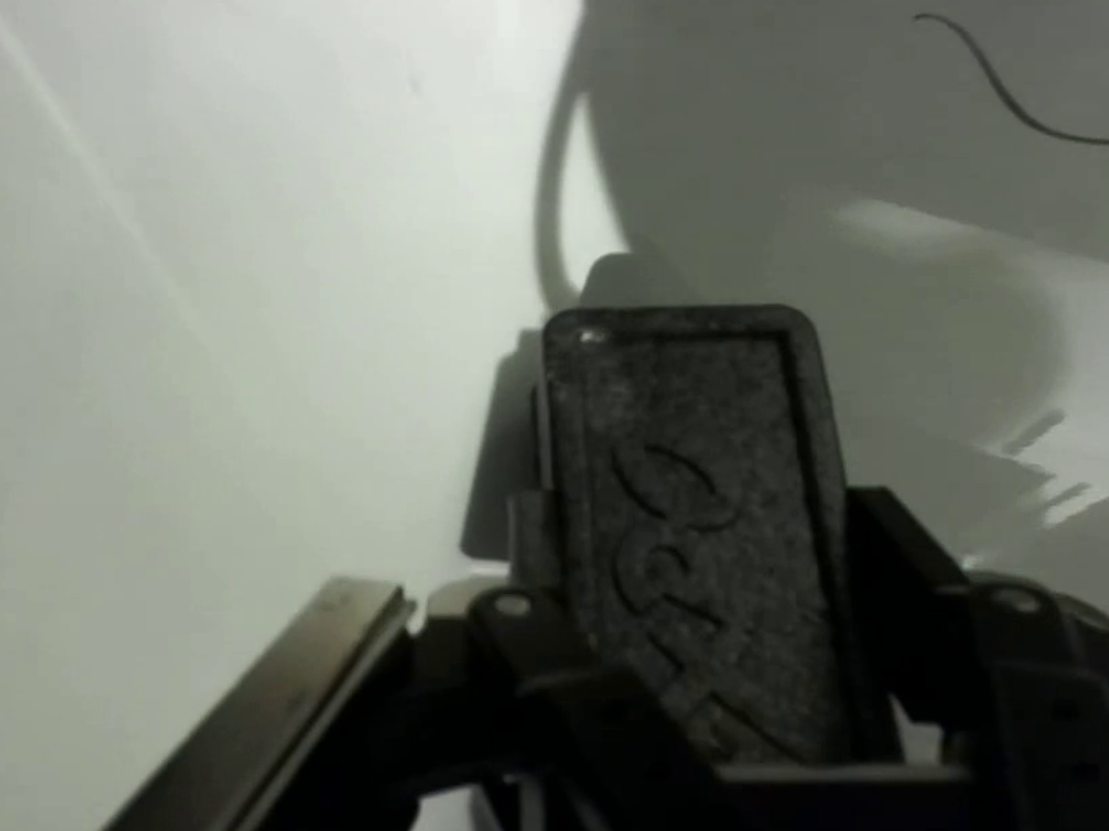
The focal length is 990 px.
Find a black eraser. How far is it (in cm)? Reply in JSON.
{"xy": [699, 395], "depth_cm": 16.1}
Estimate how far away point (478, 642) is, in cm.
11.8
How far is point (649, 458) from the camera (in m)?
0.155
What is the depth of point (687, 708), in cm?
13.9
